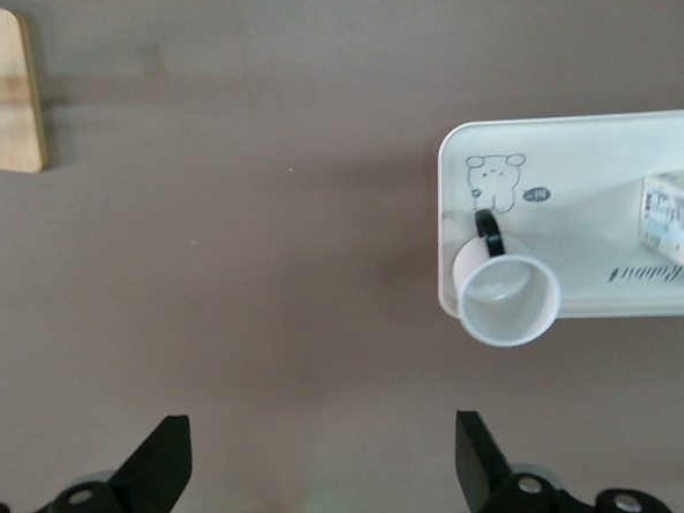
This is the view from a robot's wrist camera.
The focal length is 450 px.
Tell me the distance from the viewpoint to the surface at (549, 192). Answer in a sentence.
Seen from the camera, the surface at (549, 192) lies at a depth of 45.9 centimetres.
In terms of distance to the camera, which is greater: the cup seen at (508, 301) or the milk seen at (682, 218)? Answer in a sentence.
Measured from the camera, the farther of the cup seen at (508, 301) and the milk seen at (682, 218) is the cup.
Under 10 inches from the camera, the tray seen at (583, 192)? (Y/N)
N
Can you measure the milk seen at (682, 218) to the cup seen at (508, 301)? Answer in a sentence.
The 3D distance between the milk seen at (682, 218) and the cup seen at (508, 301) comes to 18.3 centimetres.
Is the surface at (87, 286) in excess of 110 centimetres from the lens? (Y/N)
N
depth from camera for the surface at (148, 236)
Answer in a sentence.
From the viewpoint of this photo, the surface at (148, 236) is 52.4 centimetres away.
